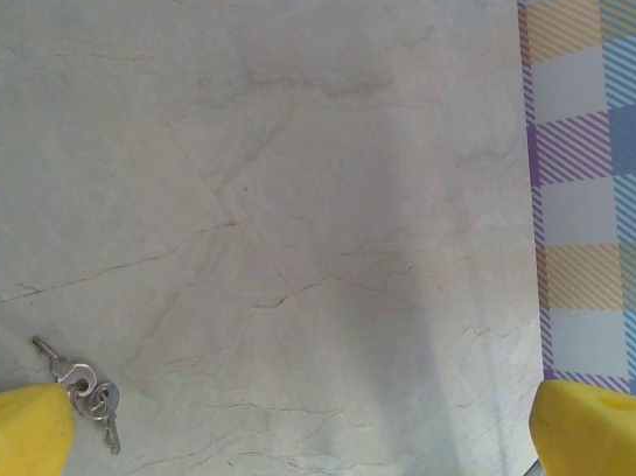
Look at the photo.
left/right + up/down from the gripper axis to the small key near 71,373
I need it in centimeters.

Left: 8.7 centimeters, down: 5.3 centimeters.

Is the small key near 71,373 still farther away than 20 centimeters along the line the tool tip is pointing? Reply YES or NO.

NO.

